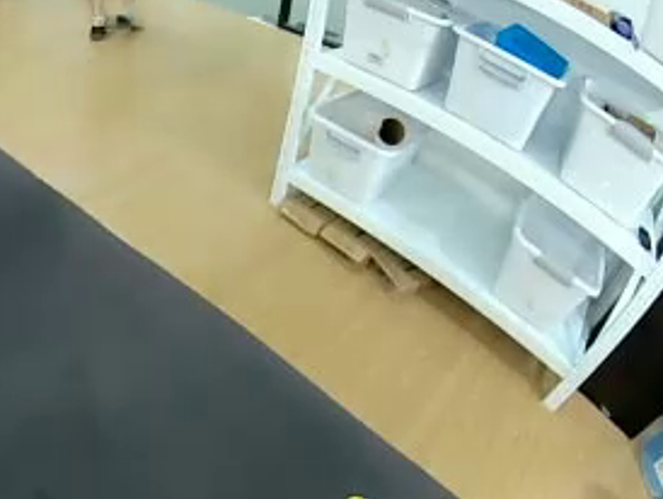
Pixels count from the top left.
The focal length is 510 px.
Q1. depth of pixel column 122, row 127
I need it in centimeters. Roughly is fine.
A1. Its depth is about 184 cm.

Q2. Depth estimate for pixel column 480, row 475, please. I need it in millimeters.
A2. Its depth is about 1159 mm.

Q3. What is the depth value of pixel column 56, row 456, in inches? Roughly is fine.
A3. Maybe 10 in.

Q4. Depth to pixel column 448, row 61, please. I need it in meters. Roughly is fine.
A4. Around 1.34 m.

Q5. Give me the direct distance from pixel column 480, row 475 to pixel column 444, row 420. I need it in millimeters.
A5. Estimated: 175 mm.

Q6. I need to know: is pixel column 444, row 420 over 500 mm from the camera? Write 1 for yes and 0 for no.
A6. 1

